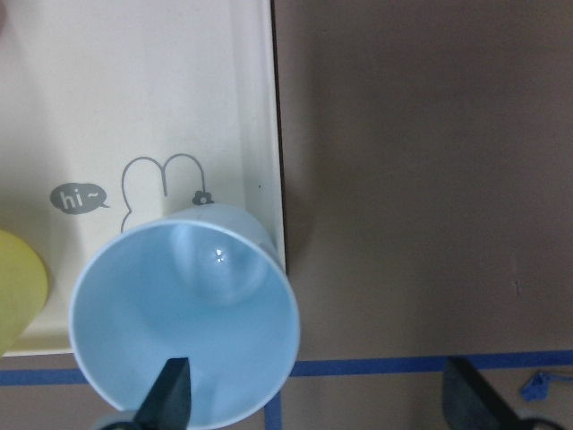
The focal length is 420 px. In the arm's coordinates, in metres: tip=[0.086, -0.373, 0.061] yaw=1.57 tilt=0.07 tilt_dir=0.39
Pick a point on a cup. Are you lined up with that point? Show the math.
Cup: pixel (183, 322)
Spot straight below the gripper: (308, 299)
Error right in the image ≈ -0.062 m
Error up in the image ≈ 0.003 m
Image right, in the arm's axes = (cos(yaw), sin(yaw)) = (cos(1.57), sin(1.57)) = (0.001, 1.000)
Image up, in the arm's axes = (-sin(yaw), cos(yaw)) = (-1.000, 0.001)
Move = error right × image right + error up × image up = -0.062 × (0.001, 1.000) + 0.003 × (-1.000, 0.001) = (-0.003, -0.062) m
Target = tip + move = (0.086, -0.373) + (-0.003, -0.062) = (0.083, -0.435) m
Length of the move = √((-0.003)² + (-0.062)²) = 0.062 m
Lined up (within 0.02 m)? 0.062 ≥ 0.02, so no
